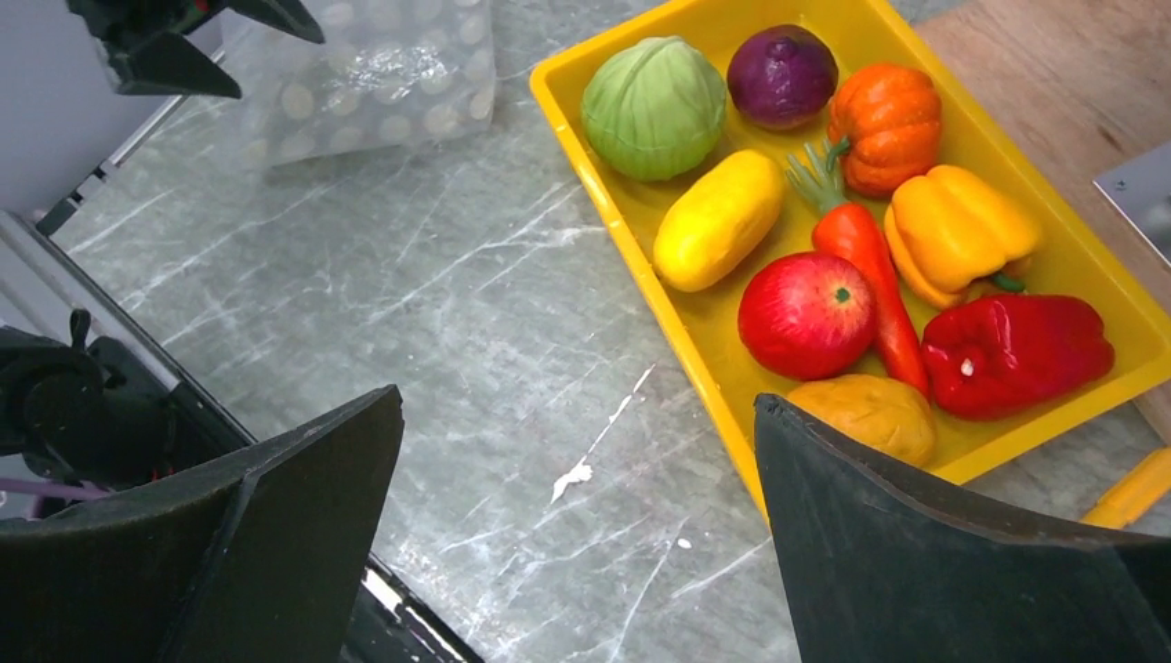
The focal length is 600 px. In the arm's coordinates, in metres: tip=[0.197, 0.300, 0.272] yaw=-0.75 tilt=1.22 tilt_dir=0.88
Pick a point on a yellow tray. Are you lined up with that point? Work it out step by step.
Yellow tray: pixel (867, 35)
Going straight down, the gripper lands at: (654, 489)
Error right in the picture ~ 0.166 m
Error up in the picture ~ 0.310 m
Picture right, in the arm's axes = (cos(yaw), sin(yaw)) = (cos(-0.75), sin(-0.75)) = (0.732, -0.682)
Picture up, in the arm's axes = (-sin(yaw), cos(yaw)) = (0.682, 0.732)
Move = error right * picture right + error up * picture up = 0.166 * (0.732, -0.682) + 0.310 * (0.682, 0.732) = (0.333, 0.114) m
Target = tip + move = (0.197, 0.300) + (0.333, 0.114) = (0.530, 0.414) m
Length of the move = sqrt(0.333**2 + 0.114**2) = 0.352 m
Lined up (within 0.02 m)? 0.352 >= 0.02, so no
